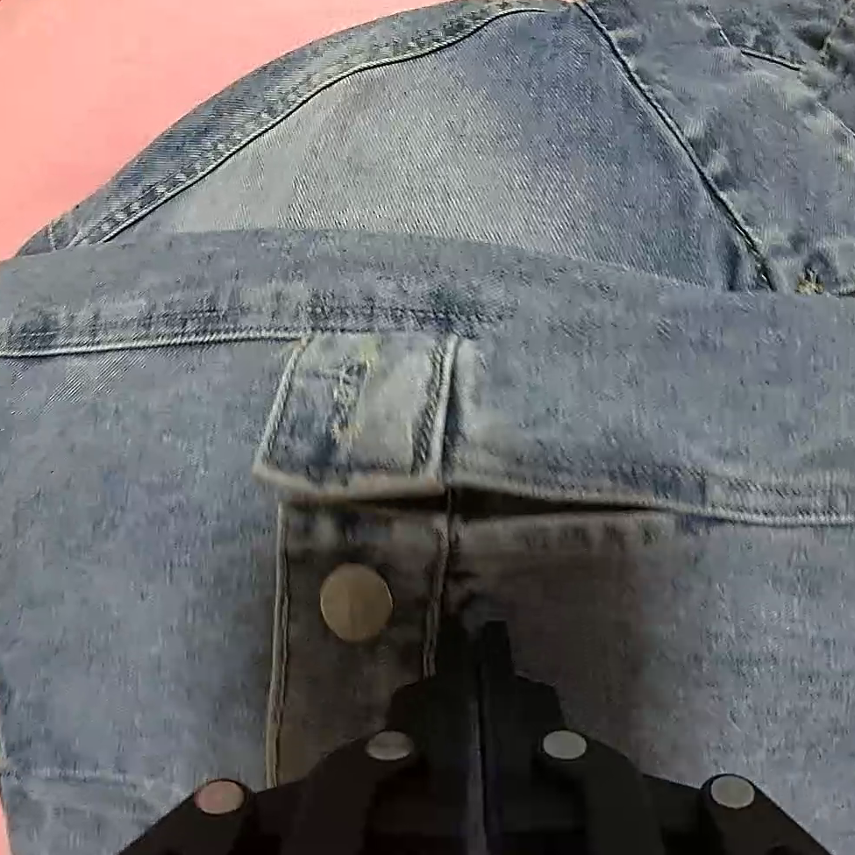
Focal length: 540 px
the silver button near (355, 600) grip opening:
0.014 meters.
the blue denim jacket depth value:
0.104 meters.
